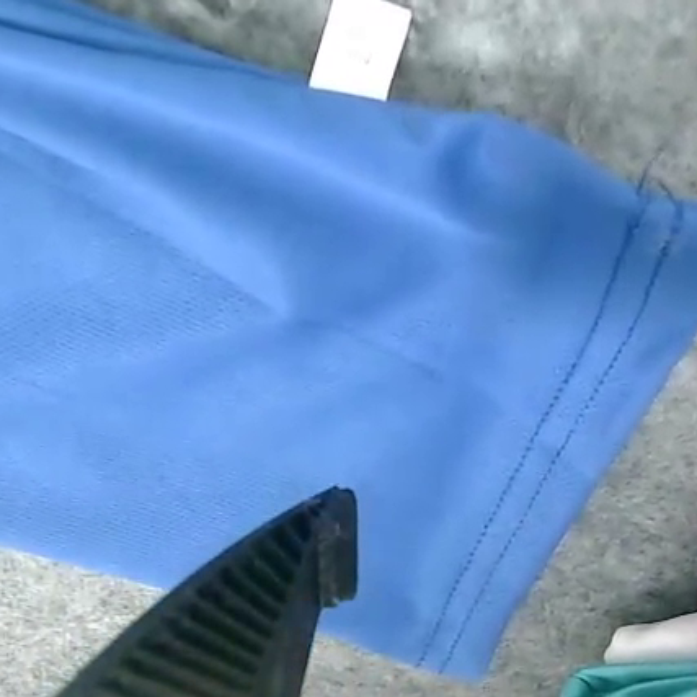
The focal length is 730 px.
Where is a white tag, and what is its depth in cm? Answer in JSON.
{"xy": [358, 46], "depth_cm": 14.0}
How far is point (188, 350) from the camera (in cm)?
17.5
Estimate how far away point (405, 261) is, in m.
0.158
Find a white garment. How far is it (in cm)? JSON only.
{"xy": [668, 639], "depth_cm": 19.6}
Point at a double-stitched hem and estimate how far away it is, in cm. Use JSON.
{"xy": [570, 408], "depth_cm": 17.9}
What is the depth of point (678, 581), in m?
0.206
